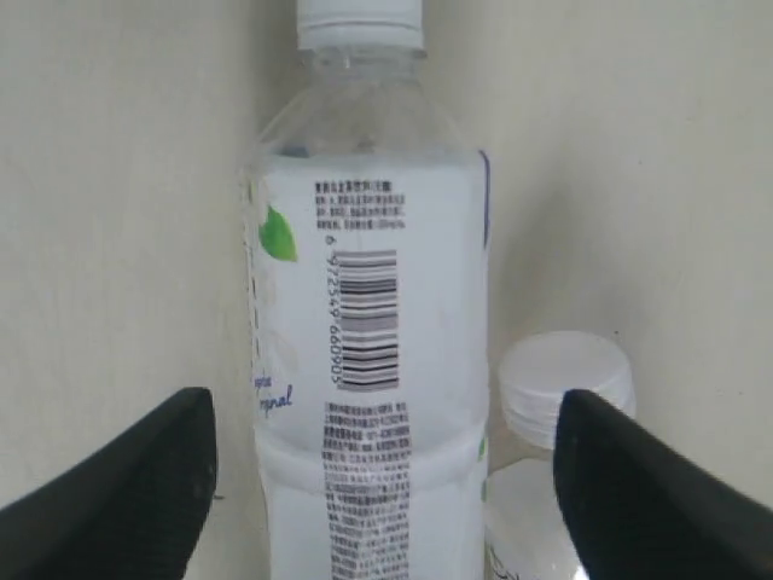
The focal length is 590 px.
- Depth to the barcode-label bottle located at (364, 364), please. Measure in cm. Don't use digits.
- thirteen centimetres
